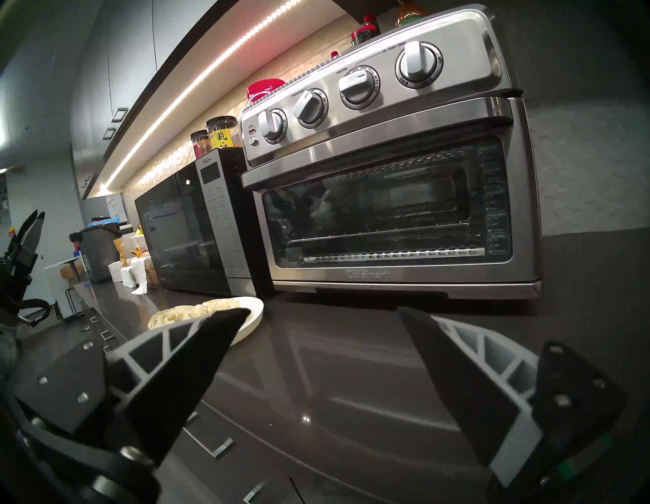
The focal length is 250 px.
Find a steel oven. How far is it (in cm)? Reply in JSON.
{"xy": [391, 172], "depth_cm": 28.9}
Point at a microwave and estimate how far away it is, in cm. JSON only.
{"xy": [201, 231], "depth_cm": 52.8}
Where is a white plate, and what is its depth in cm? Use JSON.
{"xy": [256, 303], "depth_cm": 44.0}
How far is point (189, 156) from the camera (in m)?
1.18
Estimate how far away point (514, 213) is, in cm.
22.4
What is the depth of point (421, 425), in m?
0.17
